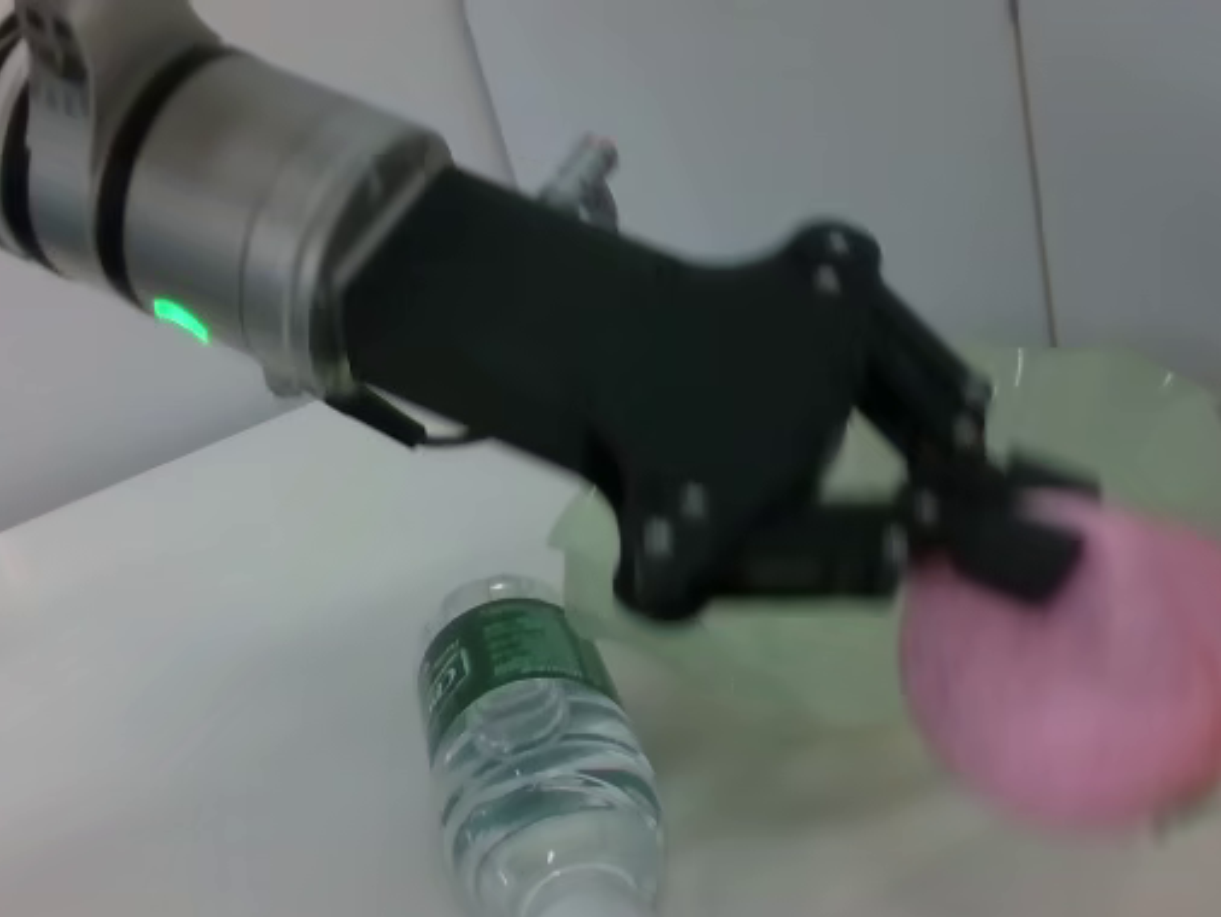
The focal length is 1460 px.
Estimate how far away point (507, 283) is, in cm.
27.6
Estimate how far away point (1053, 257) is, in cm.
58.1
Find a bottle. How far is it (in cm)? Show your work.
Pixel: (544, 778)
Opposite edges: (442, 826), (655, 793)
Apparent span = √((655 - 442)² + (826 - 793)²) = 216 px
Actual span ≈ 5.7 cm
Depth = focal length × actual span / apparent span = 1460 × 5.7 / 216 = 38.5 cm
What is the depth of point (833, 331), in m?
0.27
